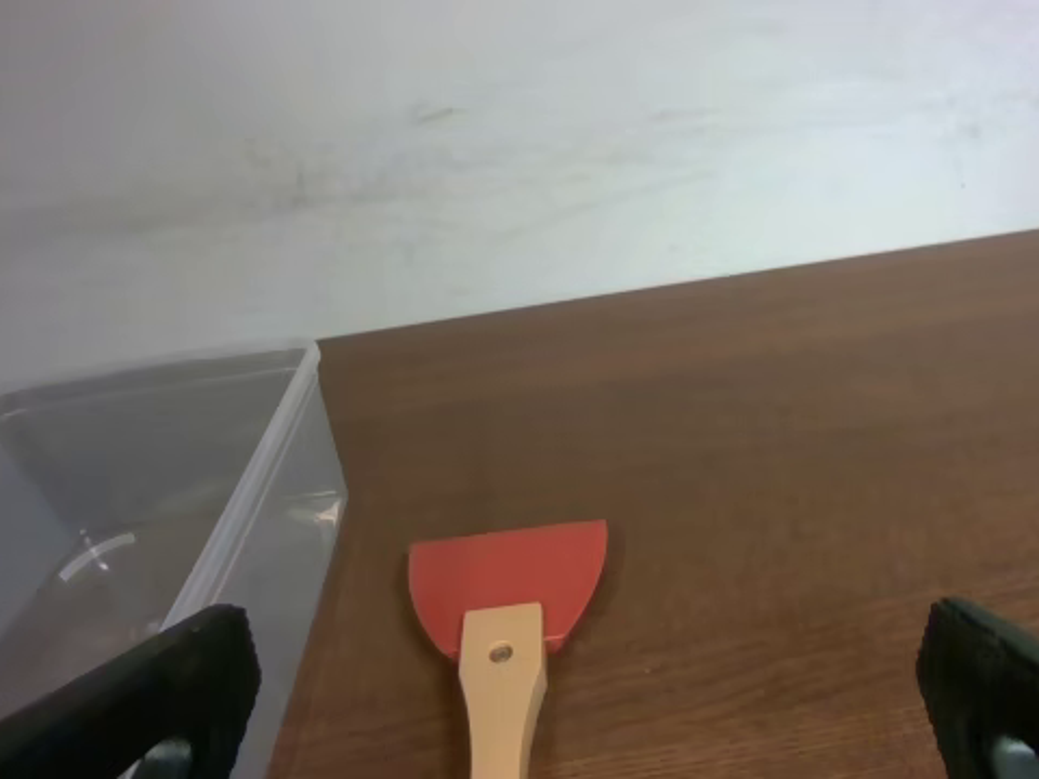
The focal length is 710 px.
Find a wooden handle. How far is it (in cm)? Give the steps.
Position in the image: (501, 630)
Edge pixels: (464, 691), (544, 691)
Apparent size = 544 - 464 = 80 px
True size ≈ 3.2 cm
Depth = focal length * true size / apparent size = 710 * 3.2 / 80 = 28.4 cm
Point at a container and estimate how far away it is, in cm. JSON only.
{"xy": [122, 496], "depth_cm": 40.6}
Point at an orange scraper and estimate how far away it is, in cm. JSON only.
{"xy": [501, 585], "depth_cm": 32.4}
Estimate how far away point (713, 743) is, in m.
0.262
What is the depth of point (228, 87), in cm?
53.0
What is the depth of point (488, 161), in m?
0.578
